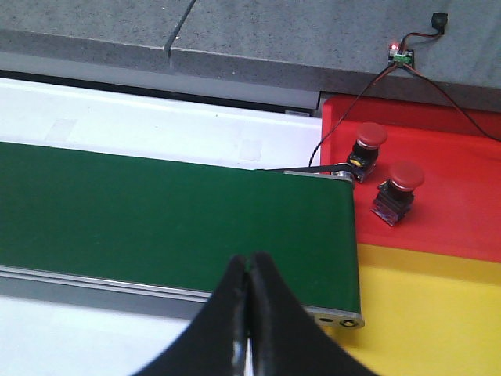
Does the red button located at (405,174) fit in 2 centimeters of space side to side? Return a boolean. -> false
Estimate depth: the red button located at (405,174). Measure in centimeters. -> 42.5 centimeters
